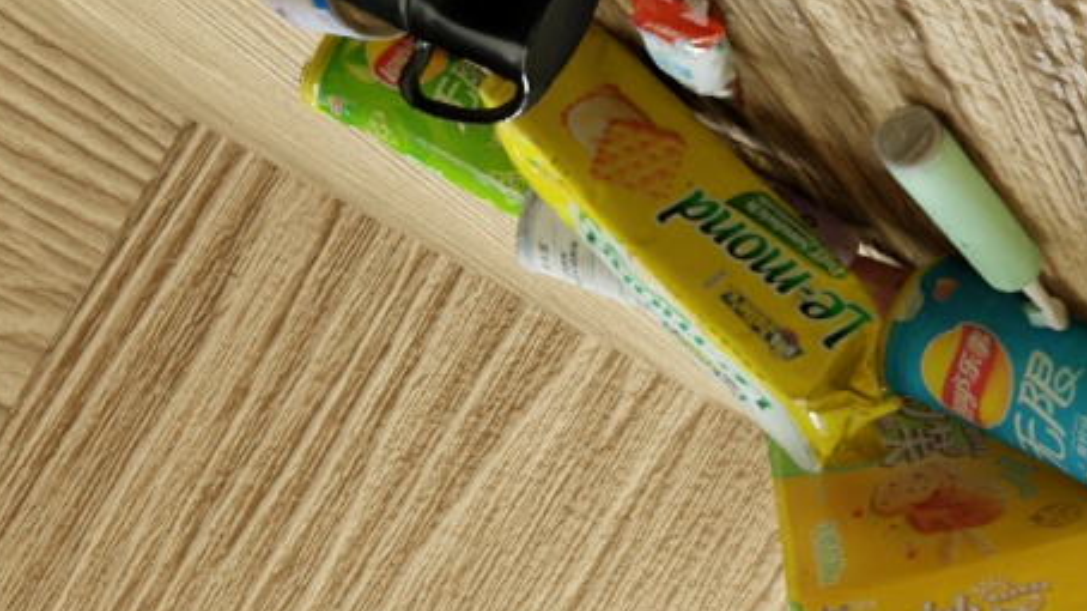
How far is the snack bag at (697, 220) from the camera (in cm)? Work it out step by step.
Edges: (555, 78), (877, 420)
Actual span across the line of sight: about 21.7 cm
Apparent span = sqrt((877 - 555)^2 + (420 - 78)^2) = 470 px
Focal length: about 2200 px
Depth = focal length * actual span / apparent span = 2200 * 21.7 / 470 = 101.6 cm
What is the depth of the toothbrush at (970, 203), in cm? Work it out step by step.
Edges: (889, 114), (1062, 330)
Actual span across the line of sight: about 11.2 cm
Apparent span = sqrt((1062 - 889)^2 + (330 - 114)^2) = 277 px
Depth = focal length * actual span / apparent span = 2200 * 11.2 / 277 = 89.0 cm
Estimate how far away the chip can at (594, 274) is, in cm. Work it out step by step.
Edges: (516, 259), (909, 272)
Actual span across the line of sight: about 21.0 cm
Apparent span = sqrt((909 - 516)^2 + (272 - 259)^2) = 393 px
Depth = focal length * actual span / apparent span = 2200 * 21.0 / 393 = 117.6 cm
